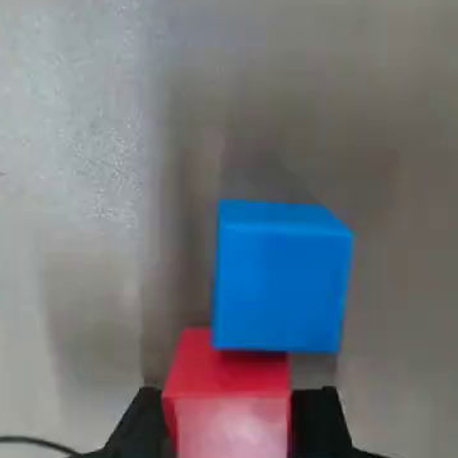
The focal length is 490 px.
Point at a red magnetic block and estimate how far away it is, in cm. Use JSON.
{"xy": [229, 423], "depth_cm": 12.3}
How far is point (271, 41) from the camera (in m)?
0.142
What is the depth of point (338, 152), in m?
0.153
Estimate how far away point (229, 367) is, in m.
0.134
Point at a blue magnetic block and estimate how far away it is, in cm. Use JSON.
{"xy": [278, 277], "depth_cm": 12.6}
